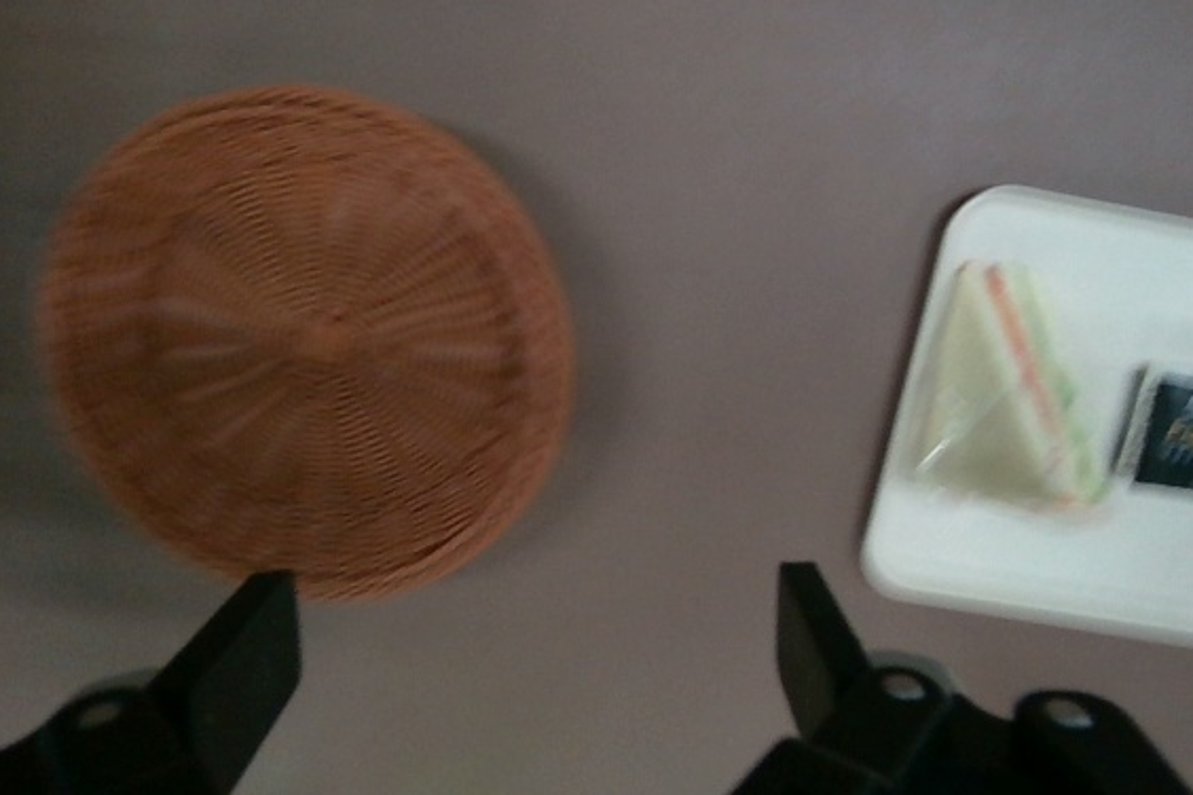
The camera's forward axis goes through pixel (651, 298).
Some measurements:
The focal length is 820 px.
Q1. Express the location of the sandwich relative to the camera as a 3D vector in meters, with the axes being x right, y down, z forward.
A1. (0.220, 0.059, 0.506)

